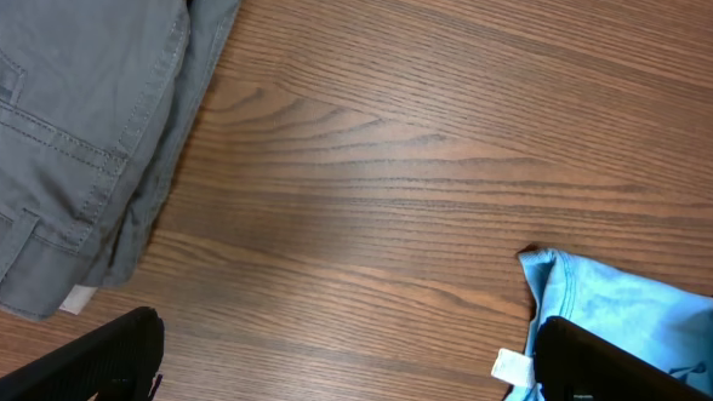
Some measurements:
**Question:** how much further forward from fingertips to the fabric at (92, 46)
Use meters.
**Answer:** 0.138 meters

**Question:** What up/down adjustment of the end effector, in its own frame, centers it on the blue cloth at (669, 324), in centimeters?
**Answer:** Down by 19.0 centimeters

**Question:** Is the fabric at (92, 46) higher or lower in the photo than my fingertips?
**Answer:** Higher

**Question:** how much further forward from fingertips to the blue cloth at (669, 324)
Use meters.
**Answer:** 0.193 meters

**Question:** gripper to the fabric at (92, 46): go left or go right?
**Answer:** Left

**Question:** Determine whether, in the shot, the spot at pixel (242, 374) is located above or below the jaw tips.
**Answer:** Below

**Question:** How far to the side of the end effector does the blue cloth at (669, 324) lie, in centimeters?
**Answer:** Right by 28.7 centimeters

